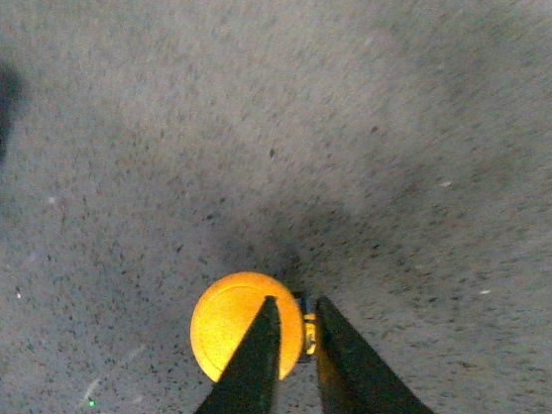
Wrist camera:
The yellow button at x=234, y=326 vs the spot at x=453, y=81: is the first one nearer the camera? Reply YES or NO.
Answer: YES.
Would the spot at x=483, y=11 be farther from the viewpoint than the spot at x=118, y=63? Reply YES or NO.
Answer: NO.
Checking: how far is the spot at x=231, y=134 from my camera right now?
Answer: Approximately 9.4 inches.
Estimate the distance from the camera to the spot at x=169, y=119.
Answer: Approximately 9.8 inches.
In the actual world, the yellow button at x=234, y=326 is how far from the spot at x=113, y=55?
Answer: Approximately 9.0 inches.
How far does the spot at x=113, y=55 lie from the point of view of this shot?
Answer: Approximately 10.8 inches.
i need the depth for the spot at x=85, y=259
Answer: Approximately 9.1 inches.
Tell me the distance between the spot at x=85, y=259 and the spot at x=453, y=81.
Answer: Approximately 9.2 inches.
